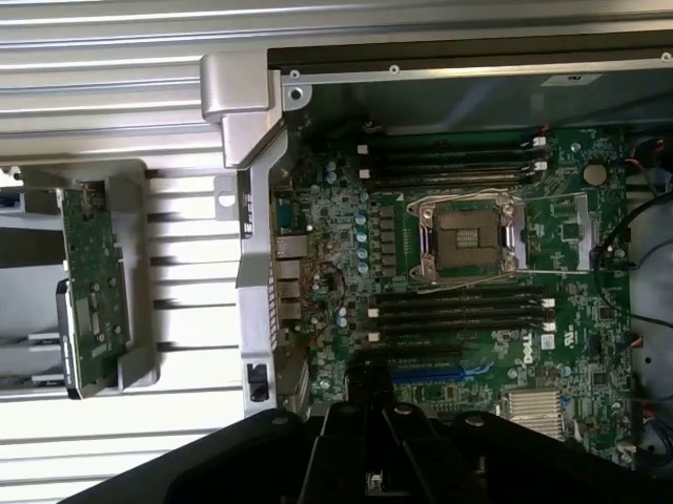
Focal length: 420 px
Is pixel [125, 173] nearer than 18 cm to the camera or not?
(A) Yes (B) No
(B) No
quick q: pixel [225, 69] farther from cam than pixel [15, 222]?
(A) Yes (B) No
(B) No
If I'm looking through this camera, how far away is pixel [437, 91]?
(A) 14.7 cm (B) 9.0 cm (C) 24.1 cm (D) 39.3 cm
(C) 24.1 cm
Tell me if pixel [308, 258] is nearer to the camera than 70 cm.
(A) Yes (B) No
(A) Yes
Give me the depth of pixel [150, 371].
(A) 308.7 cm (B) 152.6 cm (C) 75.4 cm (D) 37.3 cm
(D) 37.3 cm
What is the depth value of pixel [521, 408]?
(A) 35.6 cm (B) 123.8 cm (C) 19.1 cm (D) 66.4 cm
(A) 35.6 cm
